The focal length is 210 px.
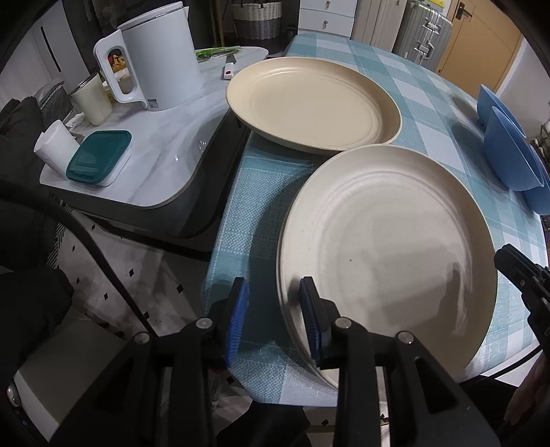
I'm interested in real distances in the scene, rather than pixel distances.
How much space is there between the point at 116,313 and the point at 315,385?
714 mm

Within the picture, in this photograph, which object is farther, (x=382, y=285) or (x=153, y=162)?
(x=153, y=162)

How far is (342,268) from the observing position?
14.1cm

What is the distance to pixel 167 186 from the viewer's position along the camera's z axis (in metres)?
0.28

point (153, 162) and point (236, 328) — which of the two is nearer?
point (236, 328)

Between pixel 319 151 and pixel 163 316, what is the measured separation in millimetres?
621

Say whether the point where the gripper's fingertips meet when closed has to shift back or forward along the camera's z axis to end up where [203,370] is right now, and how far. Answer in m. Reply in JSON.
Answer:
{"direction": "back", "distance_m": 0.078}

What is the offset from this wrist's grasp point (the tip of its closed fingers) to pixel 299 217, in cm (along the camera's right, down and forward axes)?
(1.7, -4.2, 0.7)

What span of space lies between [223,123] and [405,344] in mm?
387

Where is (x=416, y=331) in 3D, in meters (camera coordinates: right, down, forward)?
(0.109, 0.078, 0.119)

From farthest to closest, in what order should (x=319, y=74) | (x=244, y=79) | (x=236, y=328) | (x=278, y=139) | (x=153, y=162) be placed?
(x=153, y=162) > (x=319, y=74) > (x=244, y=79) > (x=278, y=139) > (x=236, y=328)

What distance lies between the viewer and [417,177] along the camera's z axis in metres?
0.16

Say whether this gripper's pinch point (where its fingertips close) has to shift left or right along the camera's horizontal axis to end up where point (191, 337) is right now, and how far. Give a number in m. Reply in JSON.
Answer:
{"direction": "left", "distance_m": 0.030}

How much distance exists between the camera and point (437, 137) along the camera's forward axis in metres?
0.22

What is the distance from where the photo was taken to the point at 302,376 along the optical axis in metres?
0.12

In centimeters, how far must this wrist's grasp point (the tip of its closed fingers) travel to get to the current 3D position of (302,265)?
2.2

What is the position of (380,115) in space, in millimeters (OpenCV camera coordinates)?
(132, -140, 209)

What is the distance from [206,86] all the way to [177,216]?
30.9 centimetres

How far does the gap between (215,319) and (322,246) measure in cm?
9.0

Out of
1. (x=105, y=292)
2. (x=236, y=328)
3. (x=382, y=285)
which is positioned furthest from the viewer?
(x=105, y=292)

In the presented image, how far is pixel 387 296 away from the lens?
13.2 cm

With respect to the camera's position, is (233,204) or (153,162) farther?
(153,162)

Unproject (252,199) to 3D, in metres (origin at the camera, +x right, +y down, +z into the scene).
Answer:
(-0.017, -0.023, 0.170)

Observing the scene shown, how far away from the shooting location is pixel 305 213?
141 millimetres

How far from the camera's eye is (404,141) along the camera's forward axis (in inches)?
8.16

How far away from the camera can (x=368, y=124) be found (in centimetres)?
20.8

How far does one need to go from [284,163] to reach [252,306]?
12.4cm
